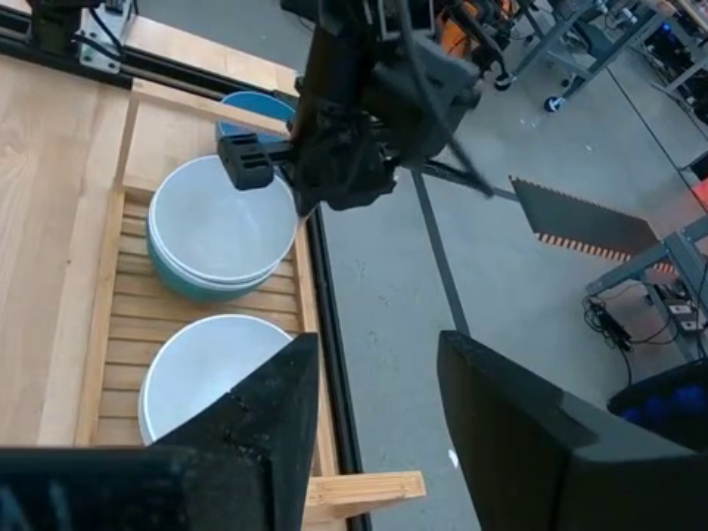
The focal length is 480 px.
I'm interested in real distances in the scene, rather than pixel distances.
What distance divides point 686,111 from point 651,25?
10.289 ft

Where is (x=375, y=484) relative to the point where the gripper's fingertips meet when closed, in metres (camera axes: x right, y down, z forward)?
(0.011, 0.147, 0.251)

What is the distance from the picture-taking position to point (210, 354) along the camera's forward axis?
1.510 ft

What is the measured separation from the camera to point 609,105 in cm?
475.1

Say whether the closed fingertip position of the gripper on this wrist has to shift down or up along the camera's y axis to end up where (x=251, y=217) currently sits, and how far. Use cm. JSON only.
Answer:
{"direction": "up", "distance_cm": 7.7}

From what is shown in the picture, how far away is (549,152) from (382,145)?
341.1 cm

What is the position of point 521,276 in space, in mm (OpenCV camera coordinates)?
(847, 57, 2459)

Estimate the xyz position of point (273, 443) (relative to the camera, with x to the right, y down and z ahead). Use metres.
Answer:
(-0.010, 0.023, 0.060)

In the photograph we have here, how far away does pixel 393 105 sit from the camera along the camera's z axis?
345 millimetres

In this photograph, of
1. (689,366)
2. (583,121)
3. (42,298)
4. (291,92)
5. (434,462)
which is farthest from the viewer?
(583,121)

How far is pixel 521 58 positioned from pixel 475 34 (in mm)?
1411

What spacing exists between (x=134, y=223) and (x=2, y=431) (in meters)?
0.258

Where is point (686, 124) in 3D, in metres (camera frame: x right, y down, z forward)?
(3.898, -1.655, 5.741)

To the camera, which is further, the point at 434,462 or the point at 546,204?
the point at 546,204

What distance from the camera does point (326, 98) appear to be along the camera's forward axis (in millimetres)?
374

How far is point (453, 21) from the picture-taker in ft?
8.976

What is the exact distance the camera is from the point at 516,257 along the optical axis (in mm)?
2533

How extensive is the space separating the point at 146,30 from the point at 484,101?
9.962 ft

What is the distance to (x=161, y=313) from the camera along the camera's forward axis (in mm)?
514

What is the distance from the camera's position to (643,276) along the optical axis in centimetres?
261.7

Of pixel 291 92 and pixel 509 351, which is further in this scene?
pixel 509 351

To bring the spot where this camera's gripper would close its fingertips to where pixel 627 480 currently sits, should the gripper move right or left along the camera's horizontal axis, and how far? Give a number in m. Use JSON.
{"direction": "right", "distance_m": 0.022}

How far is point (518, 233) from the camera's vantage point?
2665mm

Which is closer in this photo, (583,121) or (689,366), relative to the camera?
(689,366)

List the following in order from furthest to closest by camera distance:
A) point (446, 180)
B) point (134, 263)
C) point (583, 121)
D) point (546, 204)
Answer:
point (583, 121) → point (546, 204) → point (446, 180) → point (134, 263)

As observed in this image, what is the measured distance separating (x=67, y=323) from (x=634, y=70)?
23.347ft

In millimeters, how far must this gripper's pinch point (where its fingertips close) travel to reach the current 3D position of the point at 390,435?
1570
